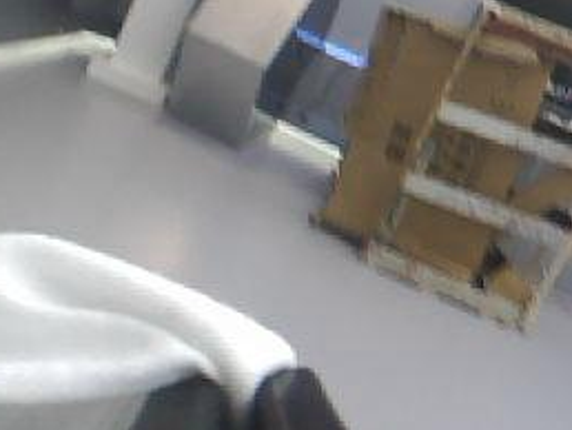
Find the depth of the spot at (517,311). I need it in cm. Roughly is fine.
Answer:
495cm
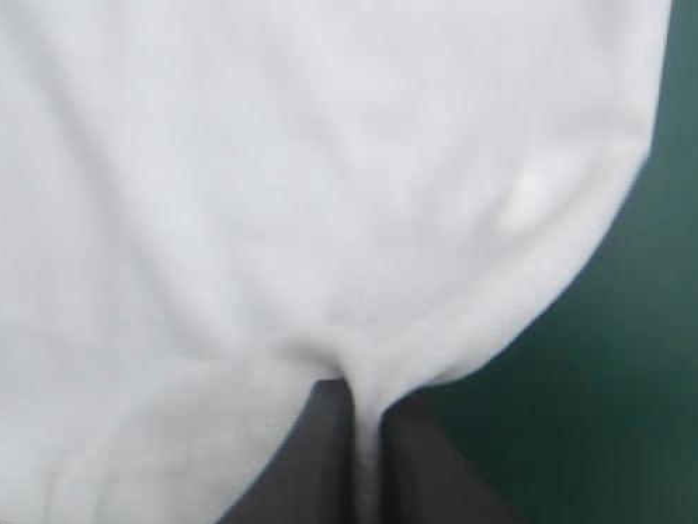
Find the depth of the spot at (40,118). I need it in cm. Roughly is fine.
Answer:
18cm
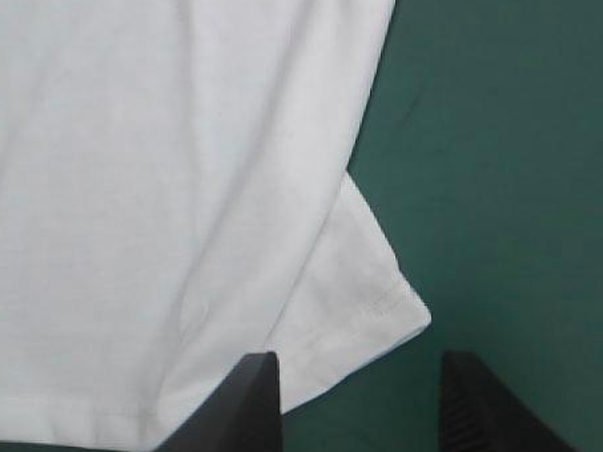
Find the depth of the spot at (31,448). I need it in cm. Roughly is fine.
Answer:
31cm
